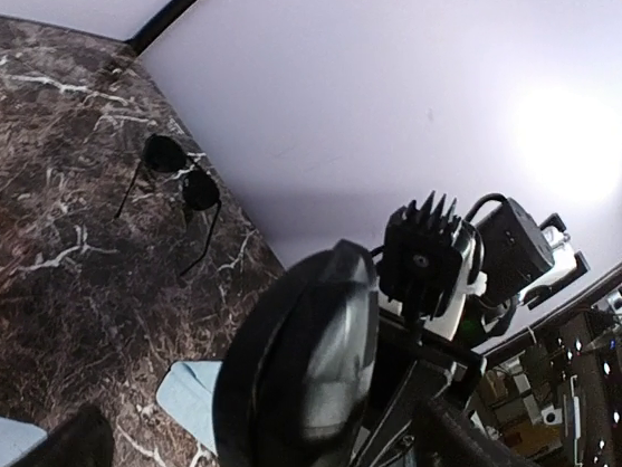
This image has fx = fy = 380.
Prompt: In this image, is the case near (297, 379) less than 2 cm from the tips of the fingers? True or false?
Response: false

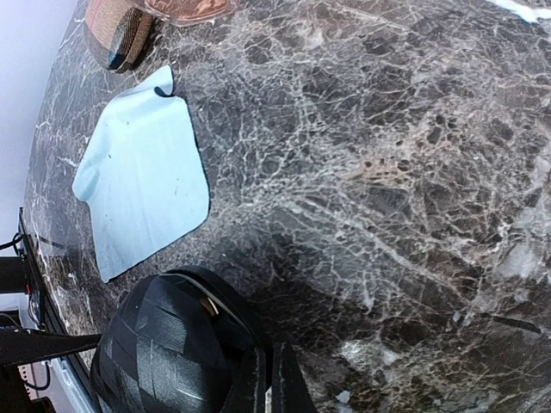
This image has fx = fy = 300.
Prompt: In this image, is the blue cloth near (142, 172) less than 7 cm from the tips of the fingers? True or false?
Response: false

